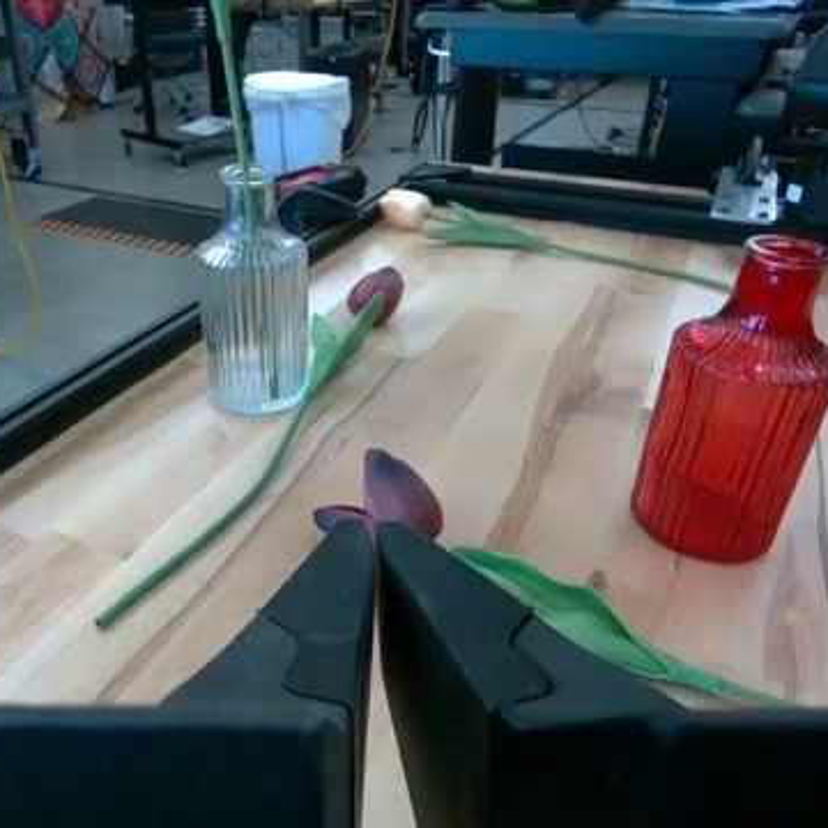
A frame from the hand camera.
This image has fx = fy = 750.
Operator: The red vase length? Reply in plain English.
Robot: I'd guess 5.1 inches.
